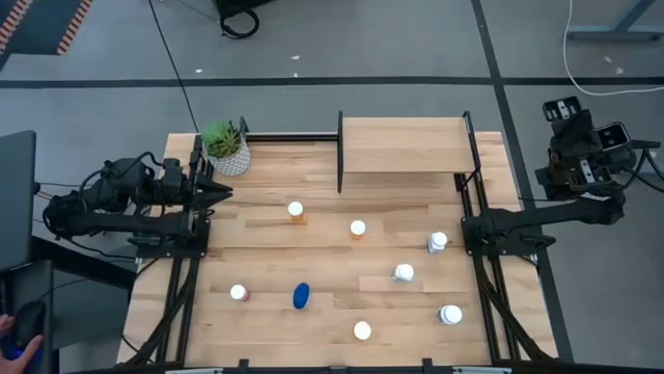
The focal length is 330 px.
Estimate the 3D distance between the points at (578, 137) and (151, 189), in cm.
78.9
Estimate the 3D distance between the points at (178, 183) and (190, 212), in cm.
7.9
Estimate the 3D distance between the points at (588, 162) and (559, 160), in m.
0.042
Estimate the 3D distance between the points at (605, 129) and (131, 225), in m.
1.068
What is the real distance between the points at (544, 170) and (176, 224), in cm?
75.5
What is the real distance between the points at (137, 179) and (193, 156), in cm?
12.4
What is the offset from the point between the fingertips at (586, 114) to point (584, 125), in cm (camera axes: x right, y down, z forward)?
0.2, 1.5, 0.6
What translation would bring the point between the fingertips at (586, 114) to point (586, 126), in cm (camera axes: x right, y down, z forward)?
0.5, 1.6, 0.7
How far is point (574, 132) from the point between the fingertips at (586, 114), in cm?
3.1
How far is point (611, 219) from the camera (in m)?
0.803
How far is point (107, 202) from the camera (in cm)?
66.7
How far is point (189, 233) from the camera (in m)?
0.671
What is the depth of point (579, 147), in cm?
54.6
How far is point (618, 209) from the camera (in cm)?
77.5
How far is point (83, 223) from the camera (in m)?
0.826
